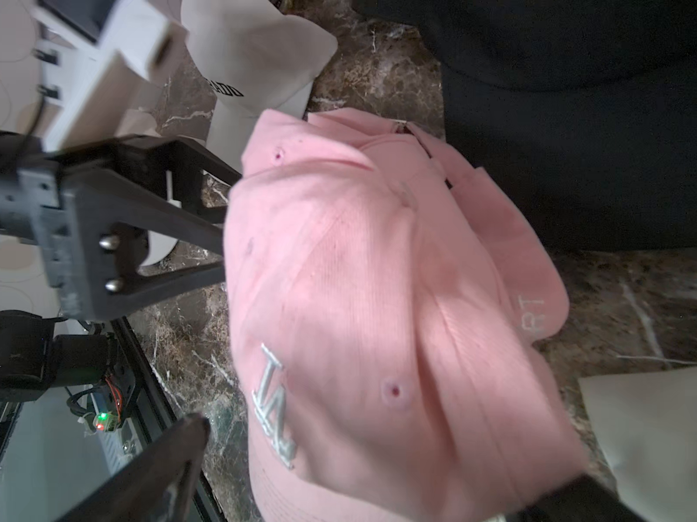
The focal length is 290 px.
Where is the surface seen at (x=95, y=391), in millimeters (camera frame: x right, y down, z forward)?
(-350, 168, 404)

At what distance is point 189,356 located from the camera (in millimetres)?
335

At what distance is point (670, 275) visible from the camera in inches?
5.38

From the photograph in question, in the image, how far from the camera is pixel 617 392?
0.433ft

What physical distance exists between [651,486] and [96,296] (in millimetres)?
248

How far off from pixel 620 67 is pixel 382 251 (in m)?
0.150

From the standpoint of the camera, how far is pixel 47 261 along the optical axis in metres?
0.133

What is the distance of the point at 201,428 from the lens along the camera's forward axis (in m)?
0.095

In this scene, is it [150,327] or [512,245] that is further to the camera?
[150,327]

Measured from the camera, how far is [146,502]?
68mm

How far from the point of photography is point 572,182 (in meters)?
0.147

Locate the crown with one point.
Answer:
(390, 451)

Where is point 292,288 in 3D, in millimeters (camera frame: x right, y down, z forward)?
(-16, 7, 83)

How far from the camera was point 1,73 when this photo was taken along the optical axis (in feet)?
1.491

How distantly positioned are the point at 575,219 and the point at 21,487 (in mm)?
907

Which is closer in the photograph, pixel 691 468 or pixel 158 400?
pixel 691 468

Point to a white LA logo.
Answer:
[275,406]

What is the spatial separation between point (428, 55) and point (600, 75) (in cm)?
13.4

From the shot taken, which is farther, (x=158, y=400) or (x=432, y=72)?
(x=158, y=400)
